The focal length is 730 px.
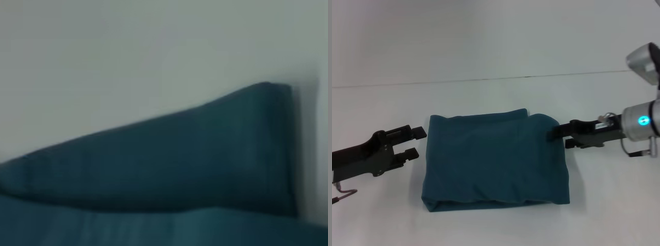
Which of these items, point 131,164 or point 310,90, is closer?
point 310,90

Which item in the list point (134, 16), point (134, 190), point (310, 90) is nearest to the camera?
point (310, 90)

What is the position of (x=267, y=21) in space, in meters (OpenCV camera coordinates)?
(0.043, -0.042, 0.301)

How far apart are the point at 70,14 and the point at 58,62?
0.03m

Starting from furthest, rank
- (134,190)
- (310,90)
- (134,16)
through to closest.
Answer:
1. (134,16)
2. (134,190)
3. (310,90)

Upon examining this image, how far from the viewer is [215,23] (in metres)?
0.32

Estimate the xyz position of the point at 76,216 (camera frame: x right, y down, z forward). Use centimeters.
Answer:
(-3.8, 4.1, 32.7)

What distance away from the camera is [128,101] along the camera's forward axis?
0.34 meters

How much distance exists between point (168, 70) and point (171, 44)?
0.53 inches

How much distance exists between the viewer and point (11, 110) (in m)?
0.40

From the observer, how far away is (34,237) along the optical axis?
0.35 meters

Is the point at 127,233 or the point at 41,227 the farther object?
the point at 41,227

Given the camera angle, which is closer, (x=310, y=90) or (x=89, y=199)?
(x=310, y=90)

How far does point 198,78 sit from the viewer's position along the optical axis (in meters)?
0.32

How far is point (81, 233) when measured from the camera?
320 millimetres

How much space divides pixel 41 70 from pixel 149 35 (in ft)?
0.26

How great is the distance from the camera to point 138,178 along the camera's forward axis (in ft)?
1.04

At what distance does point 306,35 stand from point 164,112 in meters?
0.07

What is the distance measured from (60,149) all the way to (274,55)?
0.12 m

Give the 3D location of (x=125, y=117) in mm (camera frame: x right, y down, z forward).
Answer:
(-18, -3, 340)

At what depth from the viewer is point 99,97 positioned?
35.6 centimetres

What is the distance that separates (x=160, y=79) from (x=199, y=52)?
23mm

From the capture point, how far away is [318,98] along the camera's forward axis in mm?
272
